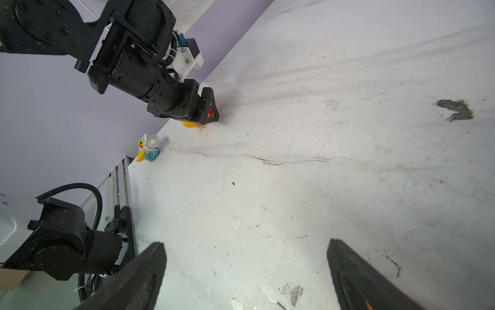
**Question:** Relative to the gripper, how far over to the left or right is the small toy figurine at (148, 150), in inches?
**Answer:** Left: 9.3 inches

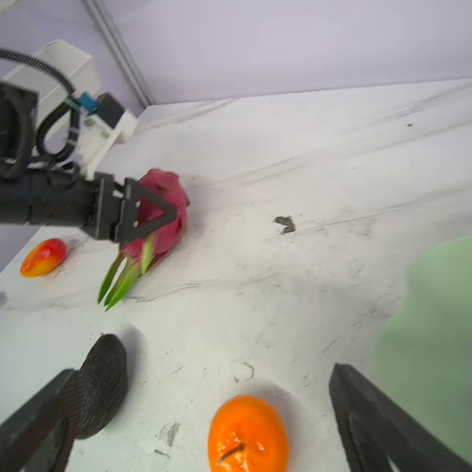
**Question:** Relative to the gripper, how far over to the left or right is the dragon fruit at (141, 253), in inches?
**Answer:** Left: 2.9 inches

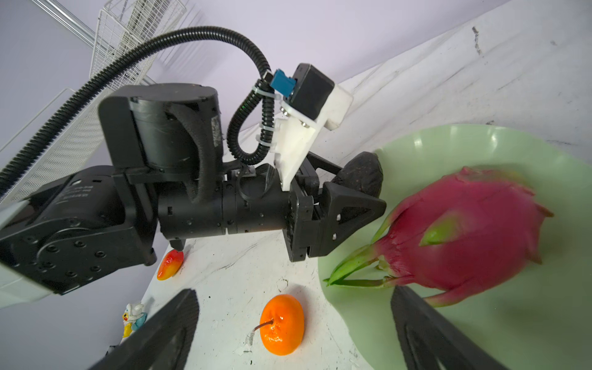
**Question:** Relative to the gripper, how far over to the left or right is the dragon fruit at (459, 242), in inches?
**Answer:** Right: 4.8 inches

